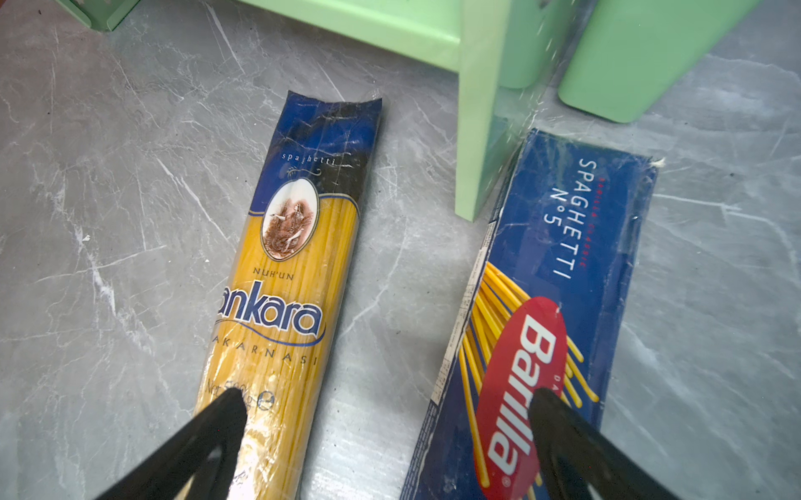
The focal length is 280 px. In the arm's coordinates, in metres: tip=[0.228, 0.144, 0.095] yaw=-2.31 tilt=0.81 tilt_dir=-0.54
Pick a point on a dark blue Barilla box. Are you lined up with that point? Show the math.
Dark blue Barilla box: pixel (563, 281)
Spot straight below the gripper: (416, 374)
Offset right in the image ~ 0.078 m
Offset up in the image ~ 0.043 m
Image right, in the arm's axes = (cos(yaw), sin(yaw)) = (cos(-2.31), sin(-2.31)) = (-0.674, -0.739)
Image up, in the arm's axes = (-sin(yaw), cos(yaw)) = (0.739, -0.674)
Move = offset right * image right + offset up * image up = 0.078 * (-0.674, -0.739) + 0.043 * (0.739, -0.674) = (-0.021, -0.087) m
Goal = tip + move = (0.228, 0.144) + (-0.021, -0.087) = (0.207, 0.057) m
Distance to move = sqrt((-0.021)**2 + (-0.087)**2) = 0.089 m
Lined up (within 0.02 m)? 0.089 >= 0.02, so no
